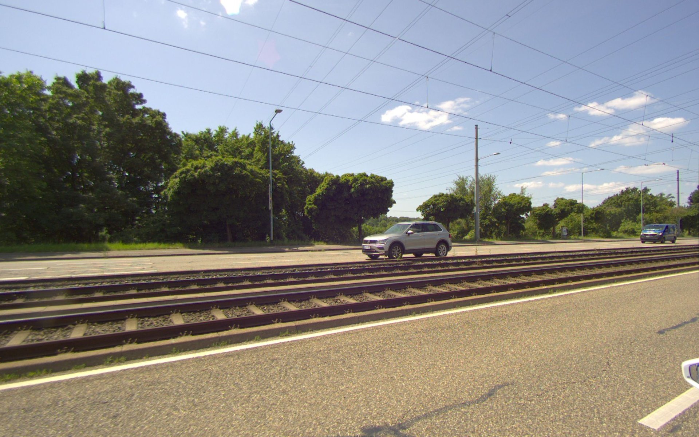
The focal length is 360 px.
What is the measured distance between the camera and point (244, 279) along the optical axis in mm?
9928

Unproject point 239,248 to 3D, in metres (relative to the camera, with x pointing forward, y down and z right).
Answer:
(21.89, 1.58, -6.92)

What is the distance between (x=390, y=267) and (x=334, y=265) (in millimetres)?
2026

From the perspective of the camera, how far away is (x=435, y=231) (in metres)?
16.4

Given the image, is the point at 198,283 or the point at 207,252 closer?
the point at 198,283

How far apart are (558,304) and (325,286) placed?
4.88 metres

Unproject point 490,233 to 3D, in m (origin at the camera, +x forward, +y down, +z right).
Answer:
(43.33, 1.39, 16.76)

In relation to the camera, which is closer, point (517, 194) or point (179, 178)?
point (179, 178)

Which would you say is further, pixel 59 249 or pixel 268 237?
pixel 268 237

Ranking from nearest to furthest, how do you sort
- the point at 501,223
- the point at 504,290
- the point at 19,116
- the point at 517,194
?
1. the point at 504,290
2. the point at 19,116
3. the point at 517,194
4. the point at 501,223

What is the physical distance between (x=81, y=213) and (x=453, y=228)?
71.3 feet

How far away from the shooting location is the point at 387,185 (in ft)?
93.0

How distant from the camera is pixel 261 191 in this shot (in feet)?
84.7

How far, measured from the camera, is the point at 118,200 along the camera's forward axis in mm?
23568

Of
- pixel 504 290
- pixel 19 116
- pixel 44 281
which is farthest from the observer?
pixel 19 116

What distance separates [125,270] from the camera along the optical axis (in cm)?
1096

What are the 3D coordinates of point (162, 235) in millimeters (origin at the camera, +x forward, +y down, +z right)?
(24054, 916, -12733)

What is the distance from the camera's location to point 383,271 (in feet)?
35.2

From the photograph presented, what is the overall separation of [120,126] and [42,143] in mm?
6076

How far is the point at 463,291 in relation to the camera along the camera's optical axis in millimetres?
8157

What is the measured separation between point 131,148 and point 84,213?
22.7 feet

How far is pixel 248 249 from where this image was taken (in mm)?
21292

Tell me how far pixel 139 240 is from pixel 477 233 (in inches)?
1180
